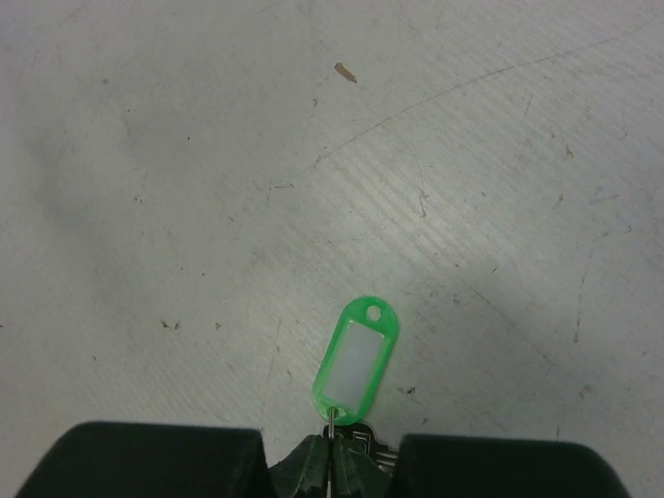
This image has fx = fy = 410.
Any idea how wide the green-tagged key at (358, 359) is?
2.2 cm

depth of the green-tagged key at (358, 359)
14.9 cm

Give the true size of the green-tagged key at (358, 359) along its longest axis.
4.3 cm

